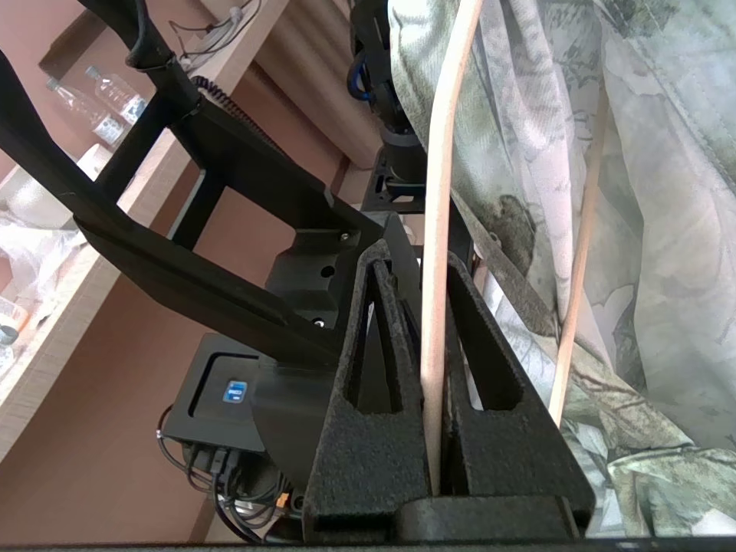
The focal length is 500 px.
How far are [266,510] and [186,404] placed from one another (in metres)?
0.138

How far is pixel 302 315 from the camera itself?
26.8cm

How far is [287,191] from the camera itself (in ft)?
0.932

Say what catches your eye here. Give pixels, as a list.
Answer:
- green-and-white mottled floral fabric shirt [685,231]

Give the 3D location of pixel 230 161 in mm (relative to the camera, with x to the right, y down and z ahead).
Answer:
(-75, -62, 270)

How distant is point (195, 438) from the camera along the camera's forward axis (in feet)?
1.626

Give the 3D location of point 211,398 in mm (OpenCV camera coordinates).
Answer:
(-166, 130, 524)

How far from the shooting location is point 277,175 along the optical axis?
0.902 feet

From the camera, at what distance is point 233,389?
1.716 ft

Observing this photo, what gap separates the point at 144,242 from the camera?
20.4cm

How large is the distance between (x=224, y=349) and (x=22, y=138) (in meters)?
0.409

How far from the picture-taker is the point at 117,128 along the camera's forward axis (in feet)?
3.108

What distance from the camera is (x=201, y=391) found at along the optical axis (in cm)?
53.7
